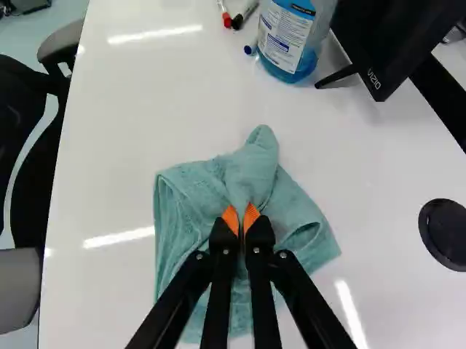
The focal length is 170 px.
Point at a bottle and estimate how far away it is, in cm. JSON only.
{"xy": [293, 25], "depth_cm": 22.0}
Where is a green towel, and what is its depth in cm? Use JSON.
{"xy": [193, 194], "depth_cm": 18.7}
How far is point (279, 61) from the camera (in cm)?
26.8
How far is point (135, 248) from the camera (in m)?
0.197
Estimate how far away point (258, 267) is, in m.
0.115
